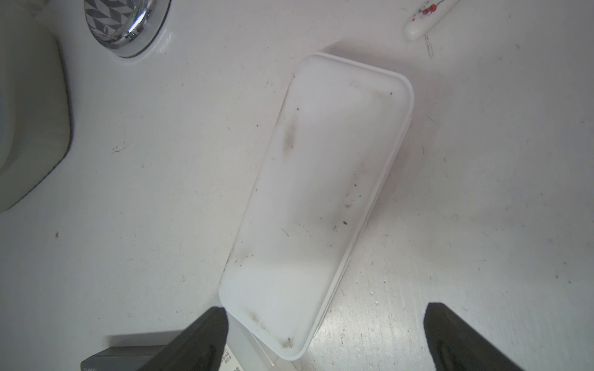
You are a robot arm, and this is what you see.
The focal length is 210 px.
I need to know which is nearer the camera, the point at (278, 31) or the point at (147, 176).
point at (278, 31)

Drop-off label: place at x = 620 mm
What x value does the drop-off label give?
620 mm

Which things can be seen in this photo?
A shallow rectangular tray or lid, a round shiny object with a triangle pattern, part of a pale rounded container, a small rod-like item with red marks, a dark box-like object and the gripper's two fingers are on or above a pale surface.

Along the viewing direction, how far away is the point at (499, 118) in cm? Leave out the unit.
13.6

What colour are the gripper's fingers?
The gripper's fingers are black.

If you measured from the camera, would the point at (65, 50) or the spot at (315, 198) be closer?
spot at (315, 198)

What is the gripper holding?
Nothing.

